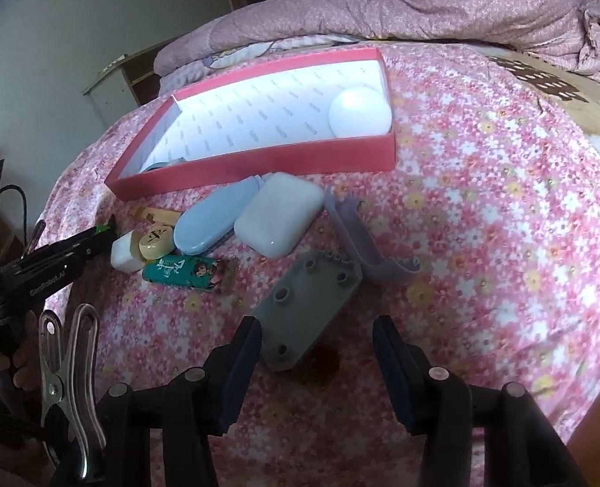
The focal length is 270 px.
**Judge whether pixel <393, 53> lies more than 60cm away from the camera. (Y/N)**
N.

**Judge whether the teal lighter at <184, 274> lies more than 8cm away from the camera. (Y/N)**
Y.

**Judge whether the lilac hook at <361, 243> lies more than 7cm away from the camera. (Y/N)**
Y.

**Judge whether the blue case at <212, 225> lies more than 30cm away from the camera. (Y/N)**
N.

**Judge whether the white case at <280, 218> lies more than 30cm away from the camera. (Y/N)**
N.

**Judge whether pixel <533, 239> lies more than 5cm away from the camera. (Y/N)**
Y.

